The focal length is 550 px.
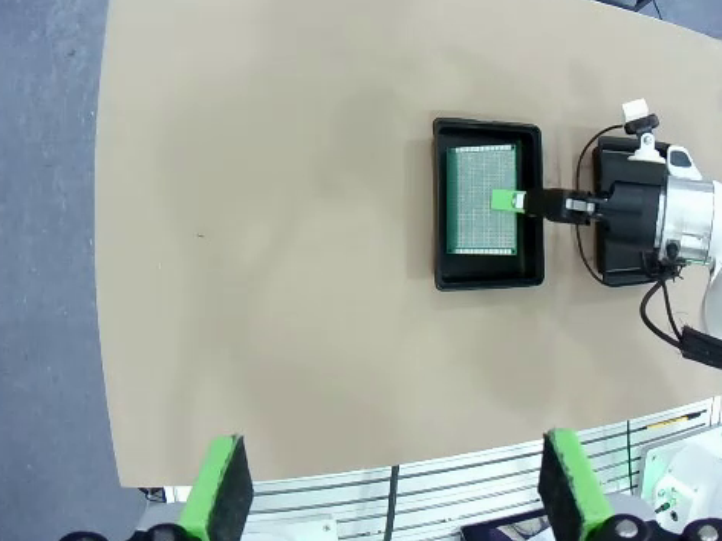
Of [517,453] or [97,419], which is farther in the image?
[97,419]

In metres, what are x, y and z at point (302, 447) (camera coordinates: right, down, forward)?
(-0.068, 0.198, 0.595)

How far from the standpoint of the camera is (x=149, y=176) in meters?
0.538

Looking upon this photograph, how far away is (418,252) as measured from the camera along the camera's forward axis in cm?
61.5

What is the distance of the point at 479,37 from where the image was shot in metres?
0.617

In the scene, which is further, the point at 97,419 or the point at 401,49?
the point at 97,419

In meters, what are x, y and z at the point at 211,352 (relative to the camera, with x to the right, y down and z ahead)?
(-0.158, 0.086, 0.566)

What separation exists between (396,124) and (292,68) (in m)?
0.131

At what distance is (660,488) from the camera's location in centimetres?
88.5

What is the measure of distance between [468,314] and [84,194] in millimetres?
1120

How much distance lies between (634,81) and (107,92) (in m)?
0.673

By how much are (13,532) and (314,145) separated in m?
1.562

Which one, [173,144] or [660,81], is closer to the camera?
[173,144]

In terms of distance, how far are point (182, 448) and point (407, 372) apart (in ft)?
0.879

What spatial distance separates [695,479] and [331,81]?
910mm

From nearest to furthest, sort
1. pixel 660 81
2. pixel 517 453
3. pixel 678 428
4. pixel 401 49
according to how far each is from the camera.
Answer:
pixel 401 49 → pixel 660 81 → pixel 517 453 → pixel 678 428

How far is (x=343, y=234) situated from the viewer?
59.3cm

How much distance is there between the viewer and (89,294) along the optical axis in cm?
134.0

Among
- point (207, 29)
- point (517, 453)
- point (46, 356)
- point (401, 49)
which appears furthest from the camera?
point (46, 356)

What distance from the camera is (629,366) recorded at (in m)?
0.703

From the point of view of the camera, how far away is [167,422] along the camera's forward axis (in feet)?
1.829

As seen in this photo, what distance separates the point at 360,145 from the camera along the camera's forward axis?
1.939ft

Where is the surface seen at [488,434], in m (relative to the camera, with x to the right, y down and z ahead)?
(0.157, 0.205, 0.653)
